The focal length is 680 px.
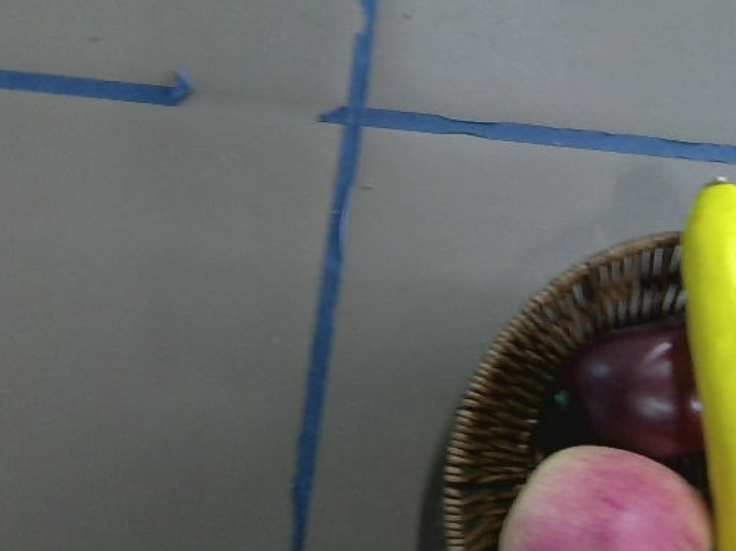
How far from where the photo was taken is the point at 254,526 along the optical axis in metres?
0.327

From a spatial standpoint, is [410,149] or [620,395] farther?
[410,149]

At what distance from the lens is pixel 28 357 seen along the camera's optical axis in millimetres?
341

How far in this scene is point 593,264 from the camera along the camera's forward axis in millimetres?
297

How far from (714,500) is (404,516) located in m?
0.140

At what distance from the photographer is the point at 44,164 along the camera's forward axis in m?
0.356

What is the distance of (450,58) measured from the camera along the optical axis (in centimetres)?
36.3

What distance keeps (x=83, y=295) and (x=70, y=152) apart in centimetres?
7.5

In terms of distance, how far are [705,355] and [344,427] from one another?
0.547 ft

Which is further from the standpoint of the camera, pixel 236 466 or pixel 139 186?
pixel 139 186

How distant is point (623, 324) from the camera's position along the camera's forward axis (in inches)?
12.60

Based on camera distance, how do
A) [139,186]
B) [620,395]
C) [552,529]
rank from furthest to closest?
1. [139,186]
2. [620,395]
3. [552,529]

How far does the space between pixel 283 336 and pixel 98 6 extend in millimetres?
202

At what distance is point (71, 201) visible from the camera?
35.3cm

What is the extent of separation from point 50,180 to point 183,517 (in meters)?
0.183

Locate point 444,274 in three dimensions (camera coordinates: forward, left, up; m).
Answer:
(0.345, -0.039, 0.000)

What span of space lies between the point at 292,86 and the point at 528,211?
139 mm

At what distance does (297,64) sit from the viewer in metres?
0.363

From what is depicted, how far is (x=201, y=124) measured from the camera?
0.358 metres

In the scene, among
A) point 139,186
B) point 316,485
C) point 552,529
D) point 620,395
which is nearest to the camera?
point 552,529

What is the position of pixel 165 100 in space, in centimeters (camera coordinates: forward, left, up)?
(36.1, 10.5, 9.1)

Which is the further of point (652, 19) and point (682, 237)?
point (652, 19)

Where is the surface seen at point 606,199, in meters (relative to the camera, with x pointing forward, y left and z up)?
(0.349, -0.123, 0.039)
